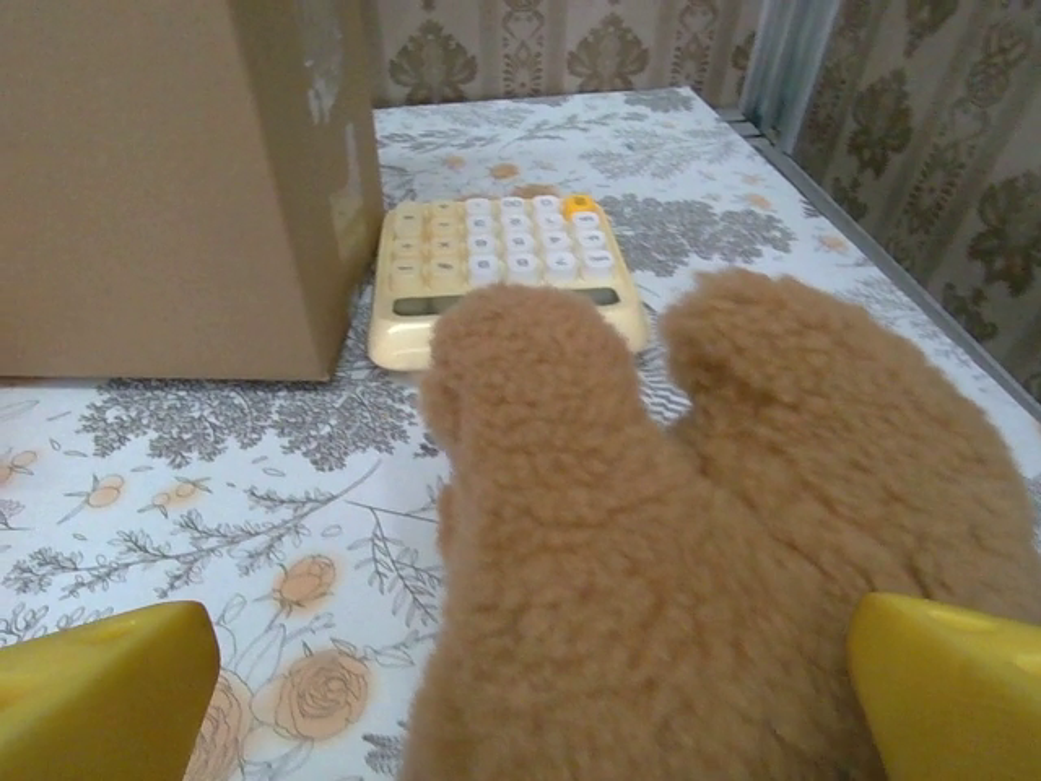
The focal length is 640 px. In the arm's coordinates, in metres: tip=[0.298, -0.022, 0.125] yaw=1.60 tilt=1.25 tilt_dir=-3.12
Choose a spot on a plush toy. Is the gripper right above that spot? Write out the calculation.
Plush toy: at (656, 586)
Where the gripper would land: (533, 654)
Offset right in the picture ~ 0.020 m
Offset up in the picture ~ 0.007 m
Picture right, in the arm's axes = (cos(yaw), sin(yaw)) = (cos(1.60), sin(1.60)) = (-0.029, 1.000)
Picture up, in the arm's axes = (-sin(yaw), cos(yaw)) = (-1.000, -0.029)
Move = offset right * picture right + offset up * picture up = 0.020 * (-0.029, 1.000) + 0.007 * (-1.000, -0.029) = (-0.008, 0.020) m
New position = tip + move = (0.298, -0.022) + (-0.008, 0.020) = (0.290, -0.002) m
Distance to move = sqrt((-0.008)**2 + 0.020**2) = 0.022 m
Lined up (within 0.02 m)? 0.022 >= 0.02, so no
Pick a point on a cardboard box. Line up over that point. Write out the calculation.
Cardboard box: at (192, 212)
Where the gripper would land: (533, 654)
Offset right in the picture ~ -0.115 m
Offset up in the picture ~ 0.162 m
Picture right, in the arm's axes = (cos(yaw), sin(yaw)) = (cos(1.60), sin(1.60)) = (-0.029, 1.000)
Picture up, in the arm's axes = (-sin(yaw), cos(yaw)) = (-1.000, -0.029)
Move = offset right * picture right + offset up * picture up = -0.115 * (-0.029, 1.000) + 0.162 * (-1.000, -0.029) = (-0.159, -0.120) m
New position = tip + move = (0.298, -0.022) + (-0.159, -0.120) = (0.139, -0.142) m
Distance to move = sqrt((-0.159)**2 + (-0.120)**2) = 0.199 m
Lined up before the move (within 0.02 m)? 0.199 >= 0.02, so no
